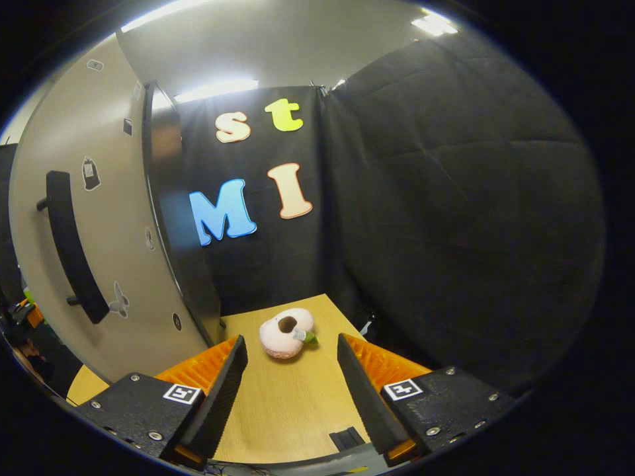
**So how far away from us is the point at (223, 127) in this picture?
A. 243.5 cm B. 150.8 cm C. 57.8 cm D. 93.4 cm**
D. 93.4 cm

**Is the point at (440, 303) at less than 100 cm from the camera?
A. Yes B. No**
A. Yes

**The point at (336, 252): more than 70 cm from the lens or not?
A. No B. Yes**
B. Yes

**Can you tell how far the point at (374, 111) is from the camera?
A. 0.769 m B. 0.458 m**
A. 0.769 m

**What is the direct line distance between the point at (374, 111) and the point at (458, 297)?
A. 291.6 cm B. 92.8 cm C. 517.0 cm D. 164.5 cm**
B. 92.8 cm

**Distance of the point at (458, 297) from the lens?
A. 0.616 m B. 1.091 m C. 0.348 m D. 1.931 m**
A. 0.616 m

